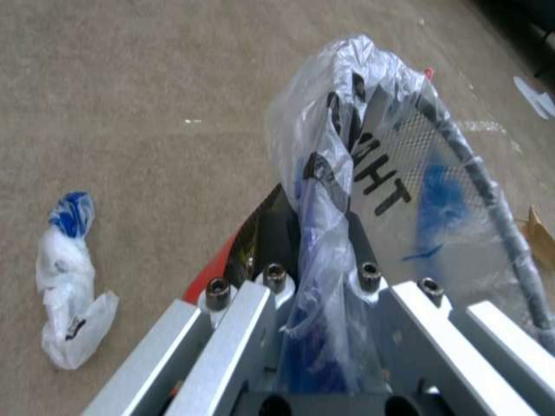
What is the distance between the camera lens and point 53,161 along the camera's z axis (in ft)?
1.458

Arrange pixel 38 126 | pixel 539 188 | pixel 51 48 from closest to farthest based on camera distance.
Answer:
pixel 38 126, pixel 51 48, pixel 539 188

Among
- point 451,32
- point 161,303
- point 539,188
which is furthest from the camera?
point 451,32

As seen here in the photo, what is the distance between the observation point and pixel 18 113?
45.8 centimetres

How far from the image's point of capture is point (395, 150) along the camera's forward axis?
188 mm

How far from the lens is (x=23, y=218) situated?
0.393 m

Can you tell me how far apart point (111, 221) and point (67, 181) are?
0.085 metres

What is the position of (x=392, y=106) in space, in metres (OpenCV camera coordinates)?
(0.067, -0.044, 0.166)

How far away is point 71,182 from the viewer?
44.0 centimetres

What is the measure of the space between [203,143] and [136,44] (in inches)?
9.84

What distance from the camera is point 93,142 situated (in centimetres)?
48.4

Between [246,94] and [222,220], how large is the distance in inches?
11.45

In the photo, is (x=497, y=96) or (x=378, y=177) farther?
(x=497, y=96)

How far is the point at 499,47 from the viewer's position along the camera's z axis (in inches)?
72.41

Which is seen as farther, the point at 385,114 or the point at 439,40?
the point at 439,40

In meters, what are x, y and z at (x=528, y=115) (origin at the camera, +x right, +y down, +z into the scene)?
(1.270, -0.347, 1.431)

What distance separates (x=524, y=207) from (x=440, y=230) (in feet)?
3.460

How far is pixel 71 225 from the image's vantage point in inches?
14.48

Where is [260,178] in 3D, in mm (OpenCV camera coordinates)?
(-37, -44, 586)

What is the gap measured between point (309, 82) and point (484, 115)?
1.409 meters

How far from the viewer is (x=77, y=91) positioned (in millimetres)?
519

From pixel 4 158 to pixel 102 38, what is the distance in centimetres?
28.3

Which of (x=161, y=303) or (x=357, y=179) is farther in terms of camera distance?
(x=161, y=303)
